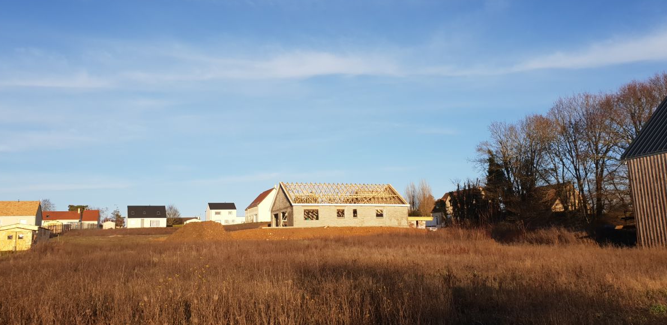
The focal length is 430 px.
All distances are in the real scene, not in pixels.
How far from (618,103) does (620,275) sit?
26822mm

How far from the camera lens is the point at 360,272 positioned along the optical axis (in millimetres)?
9863

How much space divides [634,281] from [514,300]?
3.06 meters

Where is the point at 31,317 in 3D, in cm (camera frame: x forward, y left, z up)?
(590, 407, -209)

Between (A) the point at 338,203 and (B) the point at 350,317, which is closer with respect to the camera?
(B) the point at 350,317

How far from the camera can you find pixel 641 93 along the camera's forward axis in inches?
1187

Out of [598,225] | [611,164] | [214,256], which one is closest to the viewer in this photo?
[214,256]

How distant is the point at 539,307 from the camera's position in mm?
6819

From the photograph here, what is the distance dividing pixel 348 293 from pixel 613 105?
31713mm

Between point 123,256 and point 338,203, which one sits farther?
point 338,203

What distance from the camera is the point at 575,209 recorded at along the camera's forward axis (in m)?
32.5

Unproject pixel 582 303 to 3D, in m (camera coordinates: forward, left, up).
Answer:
(6.92, -3.96, -2.25)

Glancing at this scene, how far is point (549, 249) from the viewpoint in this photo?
1551 centimetres

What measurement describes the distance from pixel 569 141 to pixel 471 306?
102 ft

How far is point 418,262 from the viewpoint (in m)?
12.0

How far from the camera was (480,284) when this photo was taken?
875cm

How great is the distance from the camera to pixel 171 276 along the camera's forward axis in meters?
9.82

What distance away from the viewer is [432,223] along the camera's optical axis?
6502 centimetres

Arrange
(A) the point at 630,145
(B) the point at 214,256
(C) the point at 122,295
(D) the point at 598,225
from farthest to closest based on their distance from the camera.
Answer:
(D) the point at 598,225
(A) the point at 630,145
(B) the point at 214,256
(C) the point at 122,295

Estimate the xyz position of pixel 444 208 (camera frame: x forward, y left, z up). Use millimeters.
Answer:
(37216, -9512, -3952)

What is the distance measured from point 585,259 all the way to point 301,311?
384 inches

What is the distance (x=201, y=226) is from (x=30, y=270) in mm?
21435

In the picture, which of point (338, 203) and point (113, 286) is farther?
point (338, 203)
